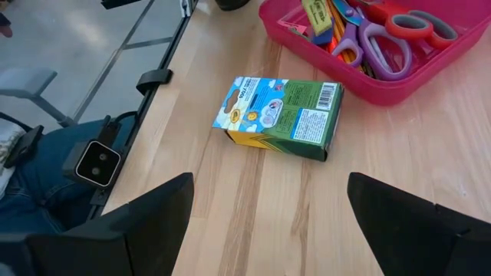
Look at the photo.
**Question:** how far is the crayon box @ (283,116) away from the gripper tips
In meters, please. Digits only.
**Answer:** 0.135

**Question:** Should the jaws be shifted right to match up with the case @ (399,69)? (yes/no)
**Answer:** Yes

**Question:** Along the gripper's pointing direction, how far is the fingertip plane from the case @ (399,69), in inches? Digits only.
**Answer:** 5.8

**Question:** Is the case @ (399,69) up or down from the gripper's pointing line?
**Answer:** up

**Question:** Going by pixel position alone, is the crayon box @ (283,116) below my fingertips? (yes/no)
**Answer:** No

